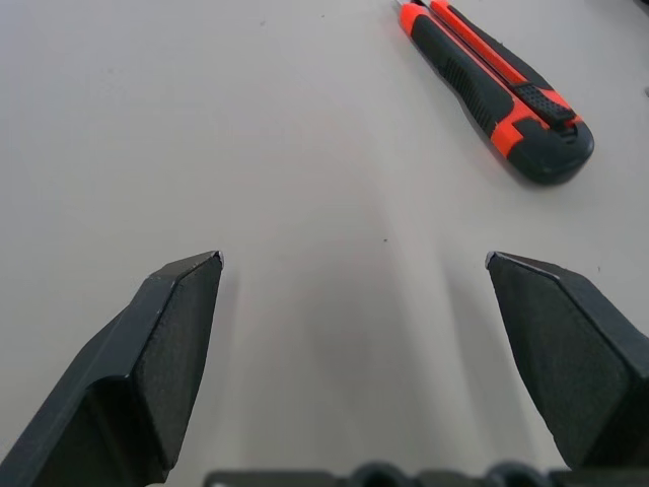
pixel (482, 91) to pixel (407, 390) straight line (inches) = 5.1
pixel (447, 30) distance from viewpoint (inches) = 7.6
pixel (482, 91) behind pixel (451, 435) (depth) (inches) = 2.6
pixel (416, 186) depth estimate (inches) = 5.9
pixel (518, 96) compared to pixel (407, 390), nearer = pixel (407, 390)
